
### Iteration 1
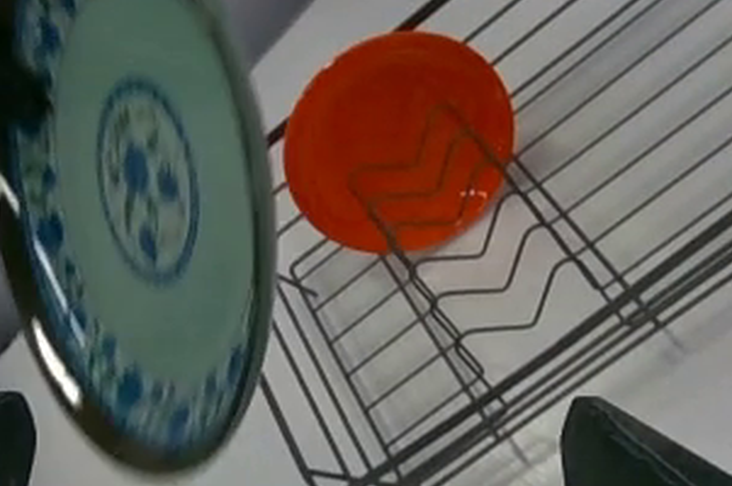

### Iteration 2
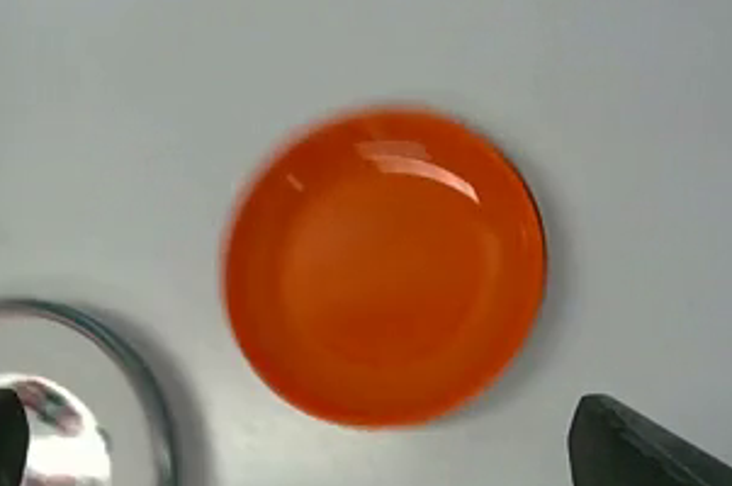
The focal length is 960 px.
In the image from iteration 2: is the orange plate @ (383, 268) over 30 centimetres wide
no
